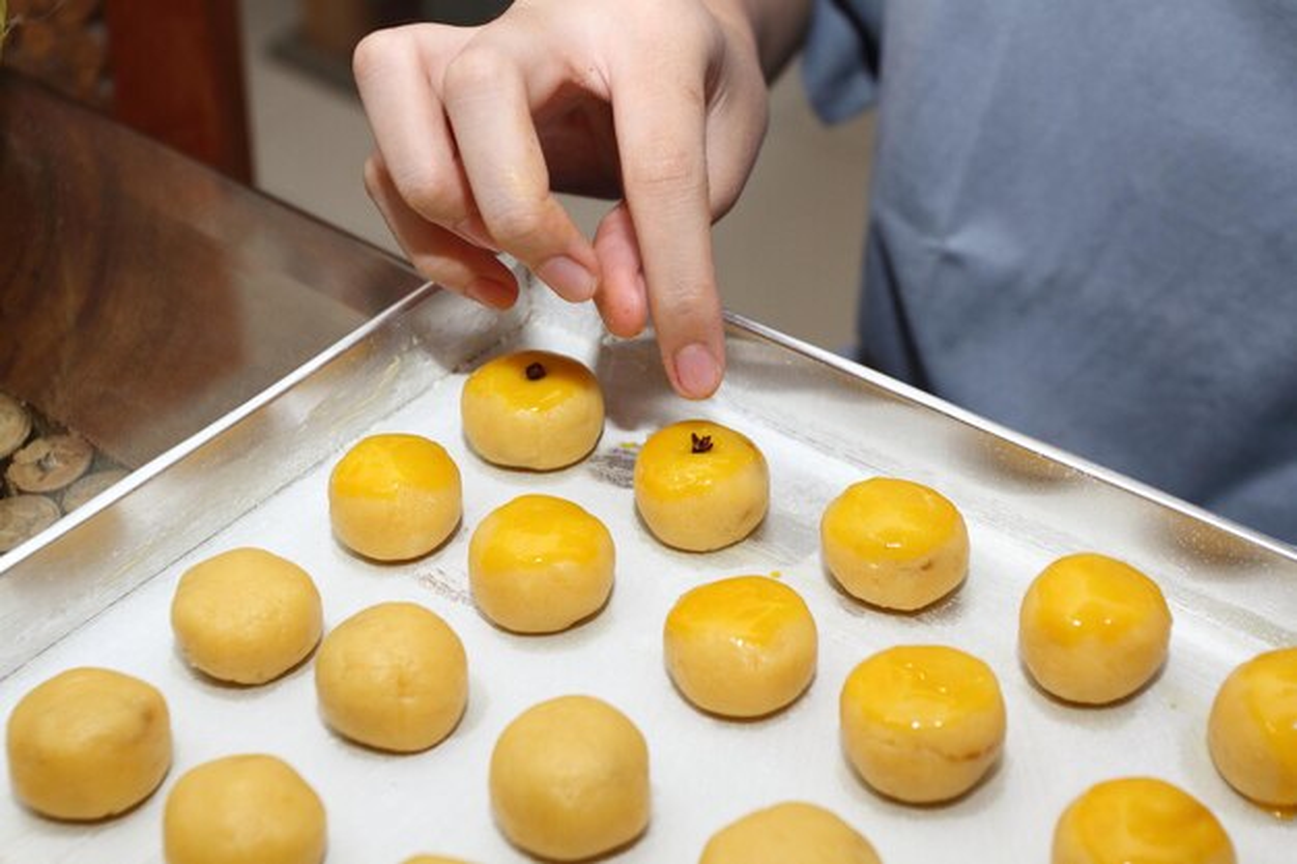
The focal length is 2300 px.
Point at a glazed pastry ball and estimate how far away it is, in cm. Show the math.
Location: (923, 722)
Endpoints: (842, 717), (1003, 726)
Apparent size = √((1003 − 842)² + (726 − 717)²) = 161 px
Real size ≈ 3.6 cm
Distance = focal length × real size / apparent size = 2300 × 3.6 / 161 = 51.4 cm
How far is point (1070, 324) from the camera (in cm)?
65.3
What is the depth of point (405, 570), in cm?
56.5
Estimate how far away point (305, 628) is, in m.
0.536
